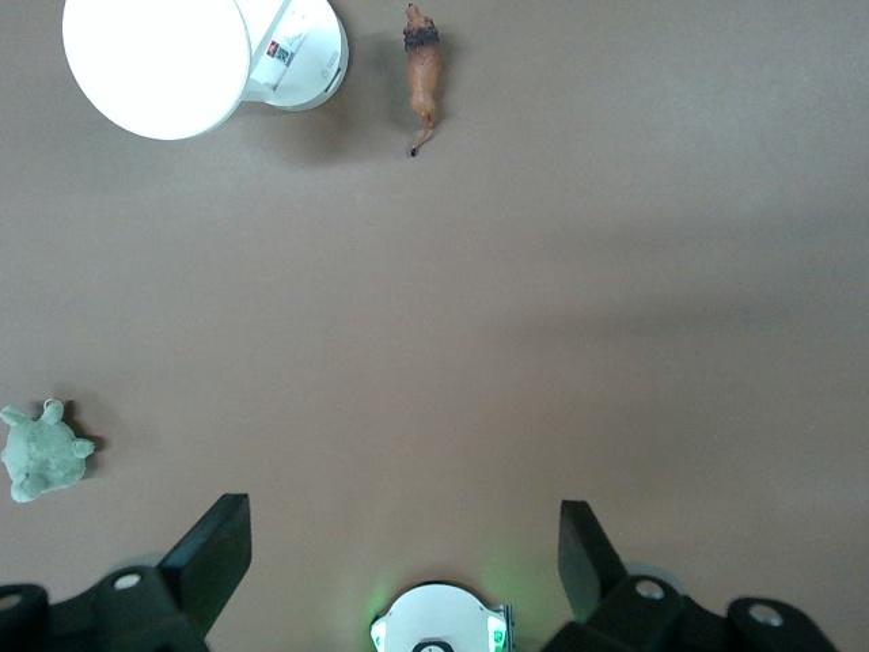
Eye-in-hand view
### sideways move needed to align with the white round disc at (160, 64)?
Left: 17.0 centimeters.

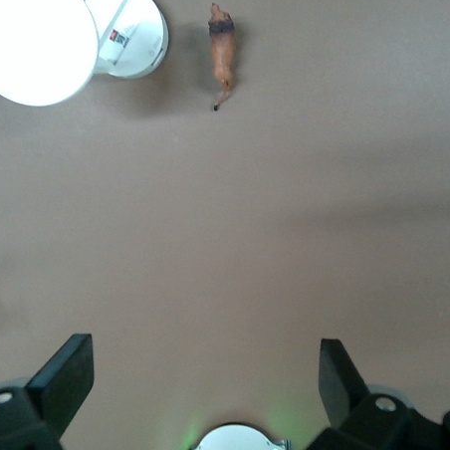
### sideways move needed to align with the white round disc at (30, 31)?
Left: 16.7 centimeters.

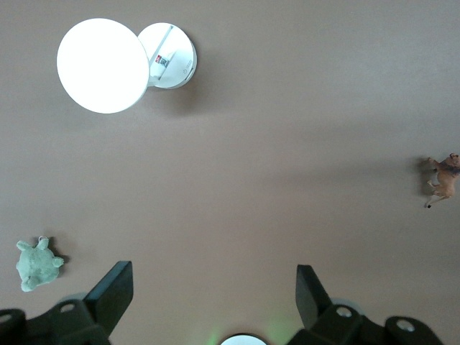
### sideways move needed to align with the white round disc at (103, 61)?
Left: 15.3 centimeters.

